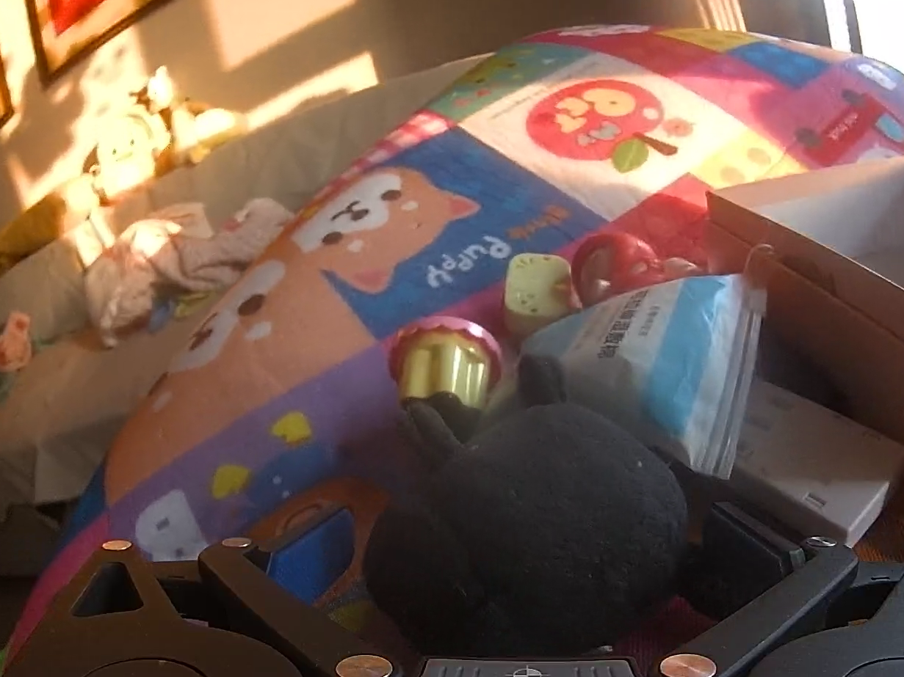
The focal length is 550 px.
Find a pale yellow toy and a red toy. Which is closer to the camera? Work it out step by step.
Pale yellow toy: pixel (535, 293), depth ≈ 30.9 cm
Red toy: pixel (620, 263), depth ≈ 27.9 cm
Comparison: 27.9 < 30.9
Closer to the camera: red toy
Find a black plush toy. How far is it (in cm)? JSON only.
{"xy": [532, 524], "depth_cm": 11.5}
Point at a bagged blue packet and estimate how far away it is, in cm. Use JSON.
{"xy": [664, 362], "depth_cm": 18.0}
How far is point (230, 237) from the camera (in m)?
0.90
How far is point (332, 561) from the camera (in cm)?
11.6
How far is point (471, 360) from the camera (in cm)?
24.6
